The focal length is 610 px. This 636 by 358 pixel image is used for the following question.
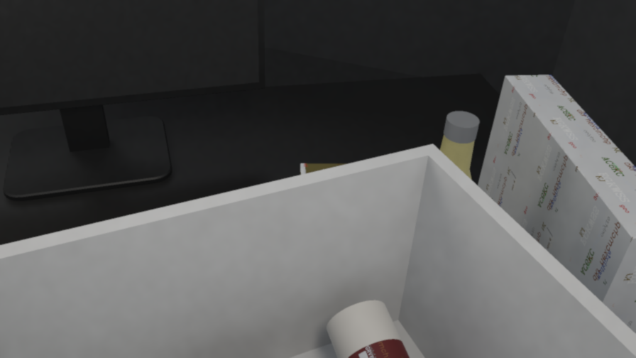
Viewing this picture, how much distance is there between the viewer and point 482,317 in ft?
1.673

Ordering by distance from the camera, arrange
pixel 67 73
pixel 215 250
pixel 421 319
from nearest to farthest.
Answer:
pixel 215 250
pixel 421 319
pixel 67 73

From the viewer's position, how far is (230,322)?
1.793 ft

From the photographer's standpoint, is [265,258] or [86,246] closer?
[86,246]

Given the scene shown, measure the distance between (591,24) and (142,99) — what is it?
78.4 cm

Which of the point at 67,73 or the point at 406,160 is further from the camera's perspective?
the point at 67,73

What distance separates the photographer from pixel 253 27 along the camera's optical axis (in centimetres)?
83.2

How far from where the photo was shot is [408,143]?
94.9 centimetres

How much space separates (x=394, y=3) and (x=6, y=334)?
2641mm

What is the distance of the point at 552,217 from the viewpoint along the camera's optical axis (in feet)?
1.985

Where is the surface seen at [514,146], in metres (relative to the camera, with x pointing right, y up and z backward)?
(0.221, 0.036, -0.685)

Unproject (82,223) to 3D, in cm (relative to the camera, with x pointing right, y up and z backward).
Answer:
(-29.8, -5.6, -76.9)

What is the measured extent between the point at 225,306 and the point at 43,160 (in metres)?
0.465

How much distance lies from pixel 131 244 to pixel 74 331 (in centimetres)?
9.1

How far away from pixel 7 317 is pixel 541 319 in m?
0.387

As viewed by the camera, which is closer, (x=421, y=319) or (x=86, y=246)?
(x=86, y=246)

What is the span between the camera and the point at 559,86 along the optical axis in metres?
0.685

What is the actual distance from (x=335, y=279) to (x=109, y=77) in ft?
1.464

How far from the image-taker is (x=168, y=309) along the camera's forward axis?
50.4 cm

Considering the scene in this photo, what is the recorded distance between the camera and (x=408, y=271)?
614 millimetres

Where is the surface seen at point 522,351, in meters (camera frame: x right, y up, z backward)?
(0.158, -0.134, -0.470)

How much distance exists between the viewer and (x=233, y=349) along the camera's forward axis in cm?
56.9

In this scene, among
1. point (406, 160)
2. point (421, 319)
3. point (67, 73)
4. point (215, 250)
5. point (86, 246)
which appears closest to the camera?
point (86, 246)
